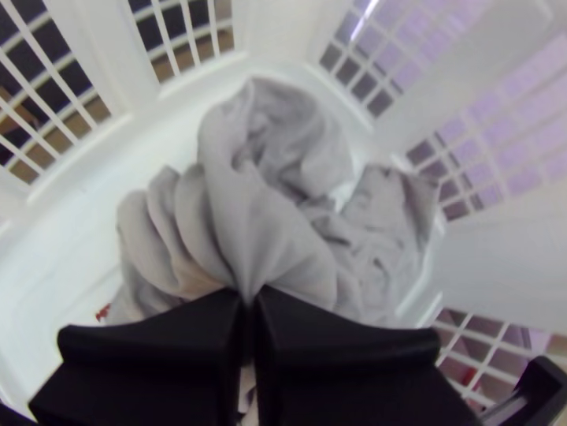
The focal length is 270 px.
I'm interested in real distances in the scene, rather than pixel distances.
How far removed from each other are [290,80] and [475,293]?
26.7 cm

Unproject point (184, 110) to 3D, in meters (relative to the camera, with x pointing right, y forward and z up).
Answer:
(-0.086, 0.220, 0.092)

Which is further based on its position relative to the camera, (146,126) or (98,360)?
(146,126)

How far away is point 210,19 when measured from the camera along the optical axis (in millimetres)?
177

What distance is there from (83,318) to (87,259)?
0.053 m

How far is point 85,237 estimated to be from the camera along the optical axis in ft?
0.601

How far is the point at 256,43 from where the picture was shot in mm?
220

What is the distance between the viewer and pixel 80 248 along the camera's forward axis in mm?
181

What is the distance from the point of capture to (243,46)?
0.220m

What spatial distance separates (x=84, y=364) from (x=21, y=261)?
0.794 feet

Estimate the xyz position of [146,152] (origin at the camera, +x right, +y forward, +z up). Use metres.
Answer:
(-0.116, 0.207, 0.053)

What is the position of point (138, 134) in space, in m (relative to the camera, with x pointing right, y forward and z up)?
(-0.124, 0.206, 0.070)

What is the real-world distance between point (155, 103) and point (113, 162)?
6.4 centimetres

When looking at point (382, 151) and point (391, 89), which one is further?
point (382, 151)

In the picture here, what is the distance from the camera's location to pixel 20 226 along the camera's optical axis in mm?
160

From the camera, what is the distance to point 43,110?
12.5 cm

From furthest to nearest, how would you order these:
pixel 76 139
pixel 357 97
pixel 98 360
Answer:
pixel 357 97, pixel 76 139, pixel 98 360

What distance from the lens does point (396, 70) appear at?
0.185 m

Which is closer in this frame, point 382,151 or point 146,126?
point 146,126

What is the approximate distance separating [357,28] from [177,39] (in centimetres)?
14.7

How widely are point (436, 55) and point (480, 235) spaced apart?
0.159 meters

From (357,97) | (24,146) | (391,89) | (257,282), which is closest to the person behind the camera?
(257,282)

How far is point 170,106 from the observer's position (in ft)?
0.698
